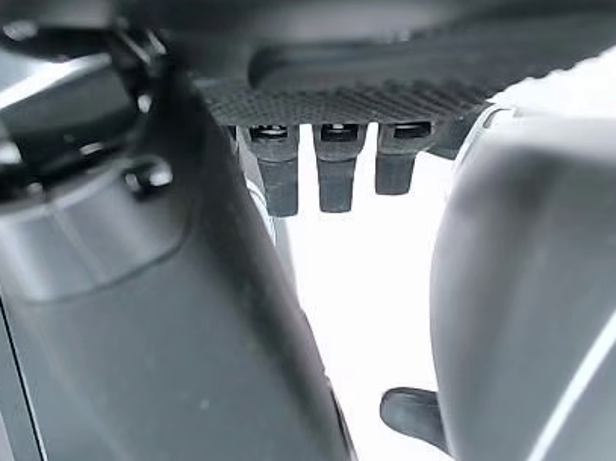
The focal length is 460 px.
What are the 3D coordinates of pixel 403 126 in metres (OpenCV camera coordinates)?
(0.026, -0.028, 0.129)

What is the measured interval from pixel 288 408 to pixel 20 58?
0.064 m

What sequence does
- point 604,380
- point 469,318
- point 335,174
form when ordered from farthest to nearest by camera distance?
1. point 335,174
2. point 469,318
3. point 604,380

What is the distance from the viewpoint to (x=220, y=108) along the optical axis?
0.080 meters

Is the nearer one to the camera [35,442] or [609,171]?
[609,171]

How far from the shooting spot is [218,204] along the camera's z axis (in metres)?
0.065

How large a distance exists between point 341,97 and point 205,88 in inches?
0.93

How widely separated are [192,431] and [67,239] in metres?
0.038

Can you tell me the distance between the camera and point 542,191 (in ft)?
0.279

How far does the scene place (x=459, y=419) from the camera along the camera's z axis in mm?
79

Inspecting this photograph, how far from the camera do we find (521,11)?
5.6 cm

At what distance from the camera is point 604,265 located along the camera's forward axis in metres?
0.067

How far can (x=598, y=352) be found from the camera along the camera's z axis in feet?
0.202

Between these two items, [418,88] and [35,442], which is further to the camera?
[35,442]

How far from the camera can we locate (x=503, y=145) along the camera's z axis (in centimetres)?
10.3

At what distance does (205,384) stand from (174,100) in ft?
0.138

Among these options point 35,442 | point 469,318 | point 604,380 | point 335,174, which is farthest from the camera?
point 35,442

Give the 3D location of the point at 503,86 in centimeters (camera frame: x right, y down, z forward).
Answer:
(2.9, -2.1, 7.1)

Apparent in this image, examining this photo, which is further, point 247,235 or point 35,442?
point 35,442

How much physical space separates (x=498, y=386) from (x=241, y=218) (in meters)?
0.048

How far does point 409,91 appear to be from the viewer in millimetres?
76

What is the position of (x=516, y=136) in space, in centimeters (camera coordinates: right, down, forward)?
(4.4, -2.0, 10.2)
